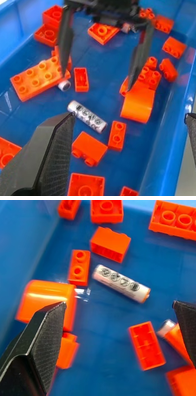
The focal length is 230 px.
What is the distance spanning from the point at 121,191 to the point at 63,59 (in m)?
0.142

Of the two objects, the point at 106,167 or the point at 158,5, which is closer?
the point at 106,167

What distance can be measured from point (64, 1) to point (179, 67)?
0.170 metres

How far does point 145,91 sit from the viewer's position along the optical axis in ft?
0.798

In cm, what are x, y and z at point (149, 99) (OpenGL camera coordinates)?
(5.4, -0.2, -23.7)

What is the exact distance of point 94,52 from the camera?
31.2cm

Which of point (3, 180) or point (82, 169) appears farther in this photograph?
point (82, 169)

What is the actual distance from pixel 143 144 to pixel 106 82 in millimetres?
90

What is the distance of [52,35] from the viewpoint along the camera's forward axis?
30.1 centimetres

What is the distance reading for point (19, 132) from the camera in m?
0.227

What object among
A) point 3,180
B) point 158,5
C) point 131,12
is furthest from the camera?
point 158,5

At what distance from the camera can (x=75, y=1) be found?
0.221 m

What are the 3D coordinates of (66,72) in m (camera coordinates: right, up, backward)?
(-0.035, 0.027, -0.254)

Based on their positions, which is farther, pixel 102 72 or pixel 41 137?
pixel 102 72

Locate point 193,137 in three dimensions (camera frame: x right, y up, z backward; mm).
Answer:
(40, -17, -94)

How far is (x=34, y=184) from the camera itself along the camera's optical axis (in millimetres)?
60

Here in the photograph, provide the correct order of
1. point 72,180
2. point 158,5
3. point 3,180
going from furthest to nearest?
point 158,5
point 72,180
point 3,180

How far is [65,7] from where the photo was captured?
233 mm

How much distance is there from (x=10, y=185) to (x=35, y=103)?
0.641ft

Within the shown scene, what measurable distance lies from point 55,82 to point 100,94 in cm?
5.4

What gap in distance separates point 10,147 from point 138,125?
5.15 inches

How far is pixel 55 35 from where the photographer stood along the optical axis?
1.007ft

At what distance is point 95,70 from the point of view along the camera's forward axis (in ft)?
0.954
